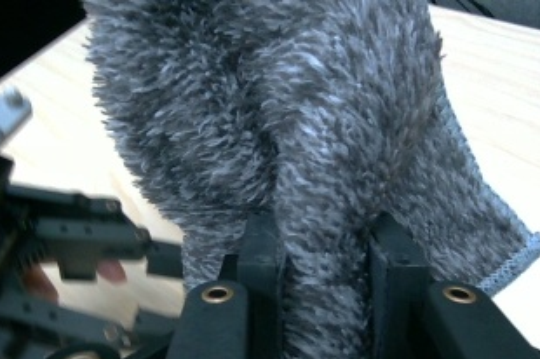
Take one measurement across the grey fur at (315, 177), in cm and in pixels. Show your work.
Real size: about 7.9 cm
Endpoints: (184, 244), (452, 108)
Size in pixels = sqrt((452 - 184)^2 + (244 - 108)^2) = 301 px
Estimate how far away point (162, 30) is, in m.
0.079
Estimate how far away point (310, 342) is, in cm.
8.0
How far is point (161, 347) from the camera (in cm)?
6.9
